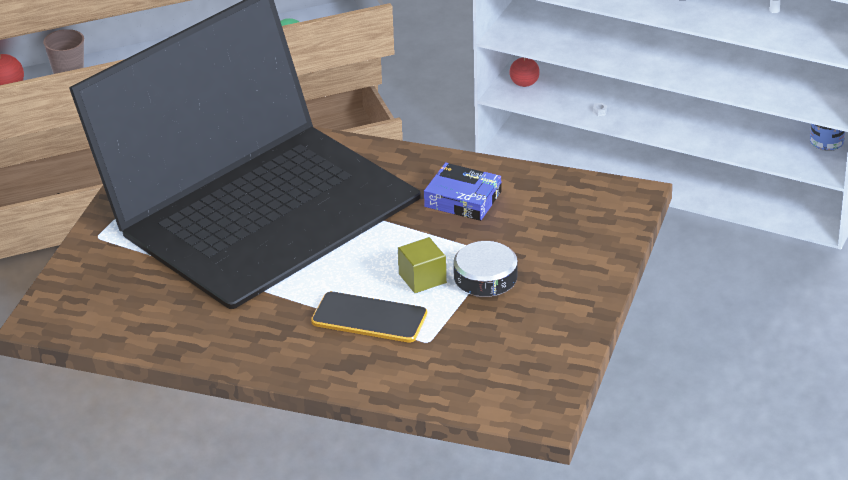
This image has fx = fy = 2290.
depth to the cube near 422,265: 3.03 m.
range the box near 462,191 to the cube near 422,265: 0.19 m.
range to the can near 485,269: 3.04 m.
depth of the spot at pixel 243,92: 3.27 m.
